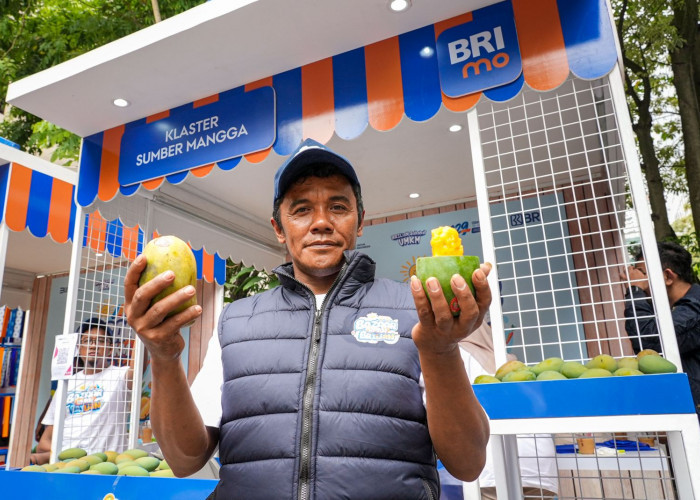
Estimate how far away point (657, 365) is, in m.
1.97
